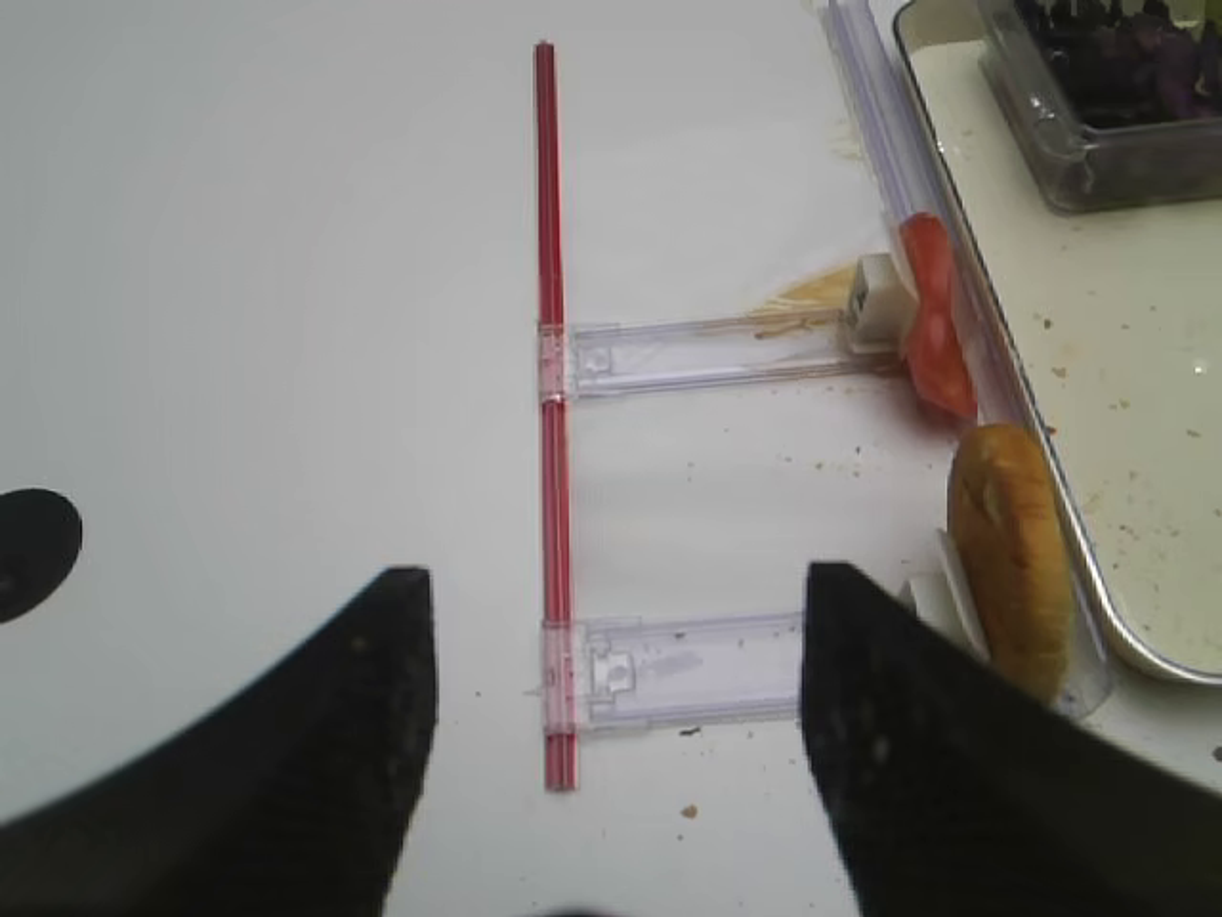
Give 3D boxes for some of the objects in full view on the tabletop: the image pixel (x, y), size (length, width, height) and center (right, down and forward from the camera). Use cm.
- clear plastic rail: [862, 333], [15.0, 3.5, 4.4], [4.2, -5.8, 38.7] cm

